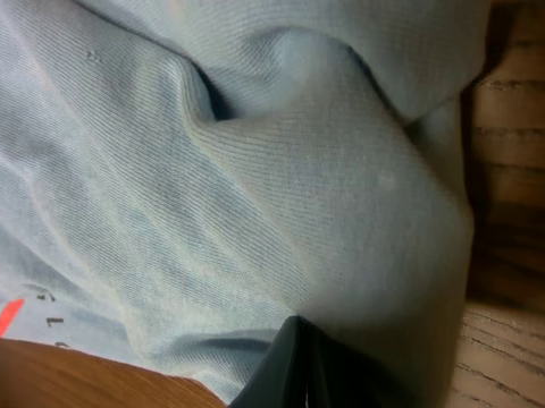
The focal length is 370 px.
Guess how far the point at (379, 312) is from the lens. (Unit: inches) Tell me briefly.
=> It's roughly 3.2 in from the lens.
Guess how far the point at (221, 116) is from the lens. (Unit: inches) Tell me briefly.
=> It's roughly 3.9 in from the lens.
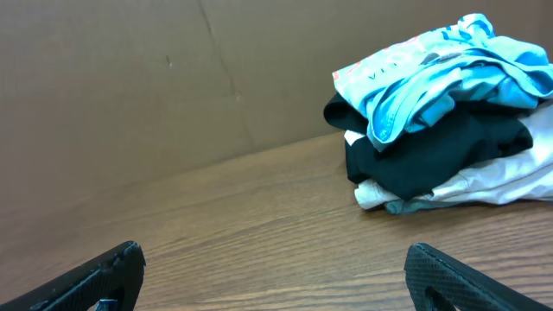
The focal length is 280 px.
Guess how far the point at (339, 139) is from the lens. (Unit: inches) Tell me briefly.
=> It's roughly 23.1 in from the lens.
Guess how far the point at (212, 175) is from the lens. (Unit: inches) Tell me briefly.
=> It's roughly 24.0 in from the lens.
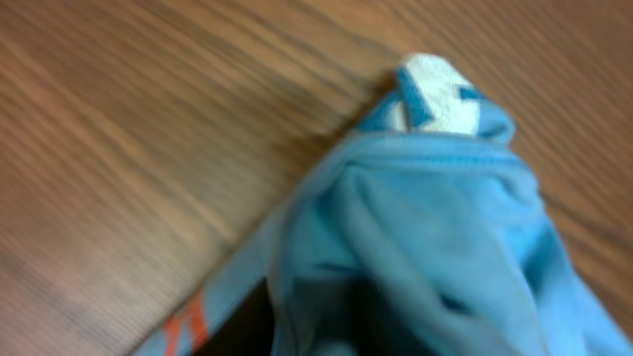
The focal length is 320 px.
Guess how far the point at (549, 17) is from the lens. (Unit: inches) Tell me briefly.
=> It's roughly 5.9 in from the lens.
Guess how far the point at (34, 72) is from the lens. (Unit: inches) Tell me briefly.
=> It's roughly 5.4 in from the lens.
